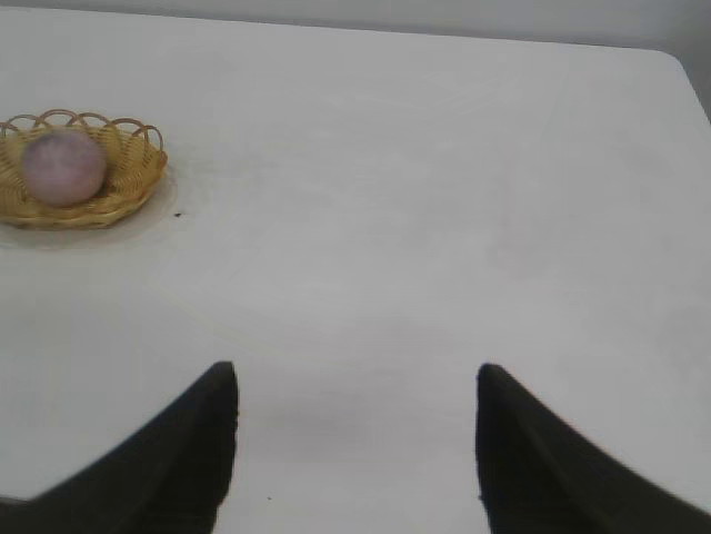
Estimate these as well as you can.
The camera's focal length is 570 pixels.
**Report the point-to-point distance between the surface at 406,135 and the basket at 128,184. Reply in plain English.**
Around 0.256 m, point to point.

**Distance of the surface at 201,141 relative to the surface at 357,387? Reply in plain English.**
0.293 m or so.

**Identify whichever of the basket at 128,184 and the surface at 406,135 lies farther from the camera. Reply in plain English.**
The surface at 406,135 sits farther back.

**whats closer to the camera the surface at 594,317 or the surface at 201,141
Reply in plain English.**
That would be the surface at 594,317.

